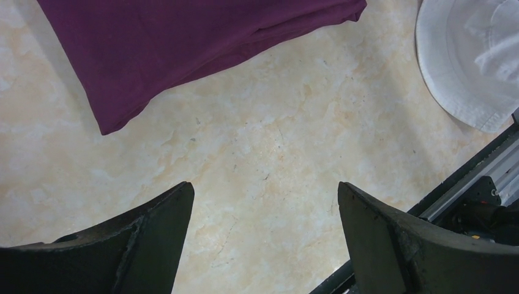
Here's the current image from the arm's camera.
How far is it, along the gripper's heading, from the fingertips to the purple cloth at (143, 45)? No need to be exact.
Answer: Around 17 cm to go.
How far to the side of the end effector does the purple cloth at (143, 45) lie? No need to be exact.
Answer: Around 12 cm left.
